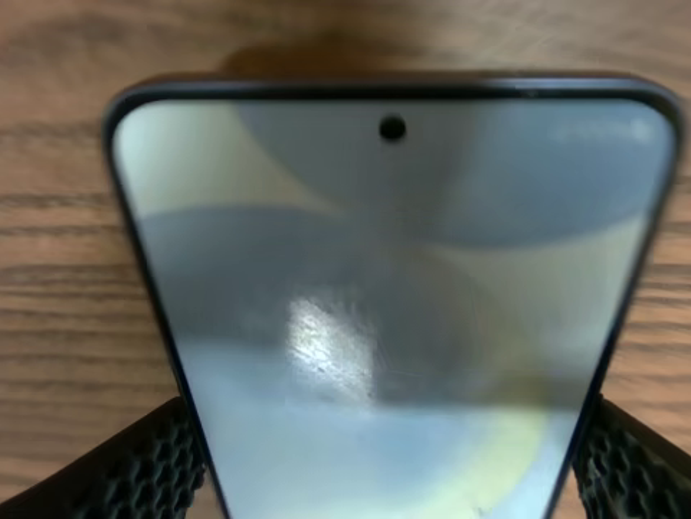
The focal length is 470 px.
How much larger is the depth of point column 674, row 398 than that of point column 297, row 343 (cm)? 4.0
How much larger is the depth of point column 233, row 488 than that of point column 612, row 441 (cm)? 2.4
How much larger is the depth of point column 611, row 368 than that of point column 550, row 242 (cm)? 5.1
